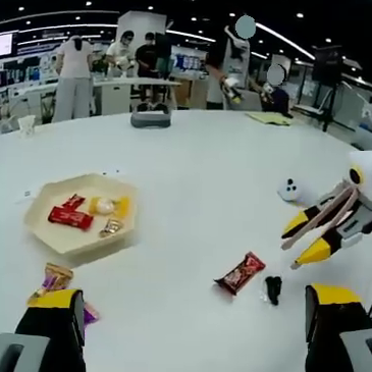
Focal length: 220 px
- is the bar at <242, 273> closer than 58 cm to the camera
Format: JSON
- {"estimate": true}
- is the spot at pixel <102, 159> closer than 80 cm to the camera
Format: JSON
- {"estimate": true}
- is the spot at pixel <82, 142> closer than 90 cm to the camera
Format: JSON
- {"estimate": true}
